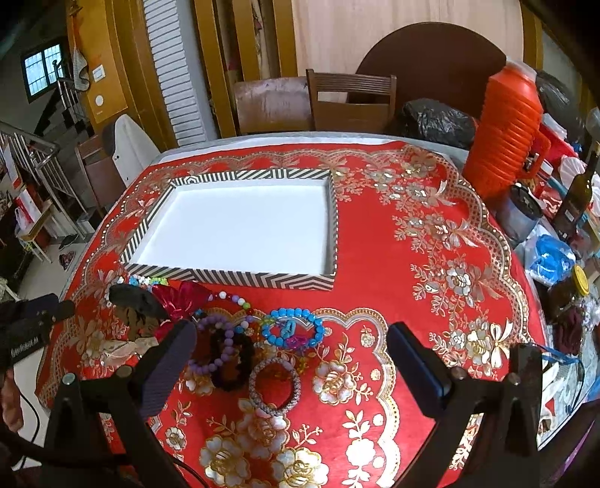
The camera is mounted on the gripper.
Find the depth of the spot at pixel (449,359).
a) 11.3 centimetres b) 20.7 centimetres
b
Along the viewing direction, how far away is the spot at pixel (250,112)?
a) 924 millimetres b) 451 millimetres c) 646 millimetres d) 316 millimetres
a
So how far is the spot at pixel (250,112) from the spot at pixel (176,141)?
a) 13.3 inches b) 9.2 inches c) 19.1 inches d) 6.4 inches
c
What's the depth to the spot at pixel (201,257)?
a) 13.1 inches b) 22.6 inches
a
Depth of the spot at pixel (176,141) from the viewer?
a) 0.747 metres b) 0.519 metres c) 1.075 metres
c
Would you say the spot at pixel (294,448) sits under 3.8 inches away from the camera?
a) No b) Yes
a
